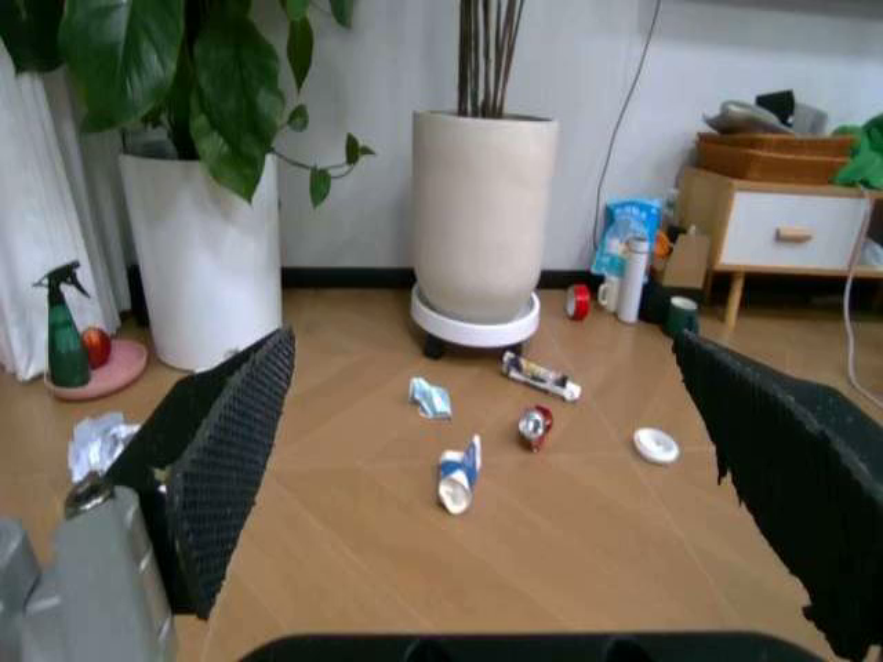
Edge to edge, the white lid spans 0.100 meters.
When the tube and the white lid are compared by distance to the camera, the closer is the white lid.
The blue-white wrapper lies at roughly 0.824 meters from the camera.
